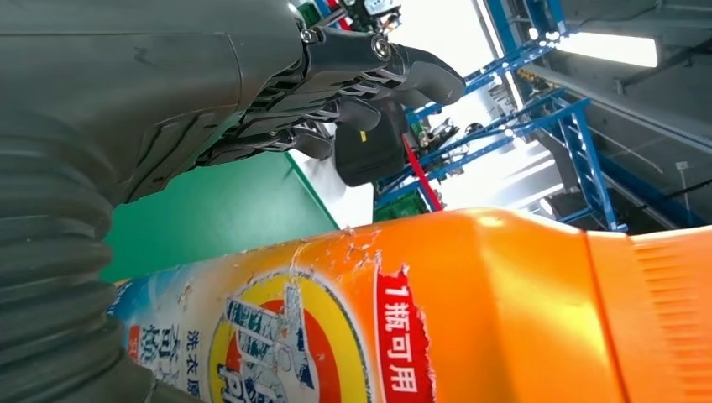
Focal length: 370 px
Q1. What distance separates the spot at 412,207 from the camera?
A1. 284.1 centimetres

